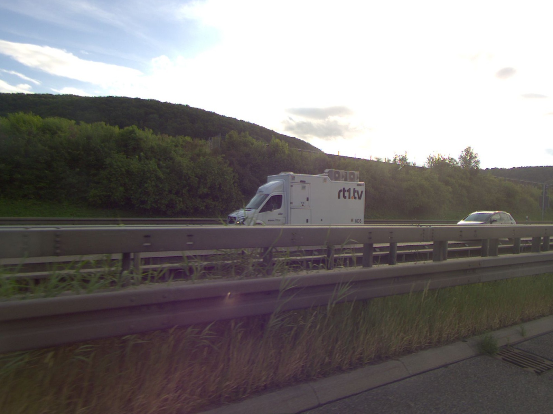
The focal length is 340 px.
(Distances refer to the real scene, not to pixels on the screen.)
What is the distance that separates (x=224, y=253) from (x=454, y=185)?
142 ft

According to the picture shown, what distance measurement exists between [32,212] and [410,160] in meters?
41.0

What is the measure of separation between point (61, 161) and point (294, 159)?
644 inches

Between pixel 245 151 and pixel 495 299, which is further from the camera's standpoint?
pixel 245 151

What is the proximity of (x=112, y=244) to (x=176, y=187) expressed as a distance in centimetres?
2126

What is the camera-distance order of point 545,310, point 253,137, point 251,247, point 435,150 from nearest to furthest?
point 251,247 → point 545,310 → point 253,137 → point 435,150

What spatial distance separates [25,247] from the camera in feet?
7.69

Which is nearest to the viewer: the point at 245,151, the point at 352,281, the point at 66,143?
the point at 352,281

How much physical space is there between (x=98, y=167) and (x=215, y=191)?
736 centimetres

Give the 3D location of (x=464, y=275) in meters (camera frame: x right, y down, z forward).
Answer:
(2.46, 0.86, 4.34)

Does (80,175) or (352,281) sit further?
(80,175)

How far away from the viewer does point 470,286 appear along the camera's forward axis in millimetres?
4554

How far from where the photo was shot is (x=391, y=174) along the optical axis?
1535 inches

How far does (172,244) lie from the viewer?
2.80 metres

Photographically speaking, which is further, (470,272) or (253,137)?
(253,137)

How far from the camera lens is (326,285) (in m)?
3.33

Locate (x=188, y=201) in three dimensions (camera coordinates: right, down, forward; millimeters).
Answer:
(-5913, -349, 23334)

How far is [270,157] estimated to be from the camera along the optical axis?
2875 cm

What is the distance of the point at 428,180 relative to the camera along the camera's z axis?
39023 millimetres

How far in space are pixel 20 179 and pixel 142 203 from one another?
6774 mm

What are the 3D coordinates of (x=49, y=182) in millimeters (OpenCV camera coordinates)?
(-13450, -1382, 20892)

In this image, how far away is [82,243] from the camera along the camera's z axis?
250 centimetres

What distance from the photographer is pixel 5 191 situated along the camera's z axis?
20265 millimetres
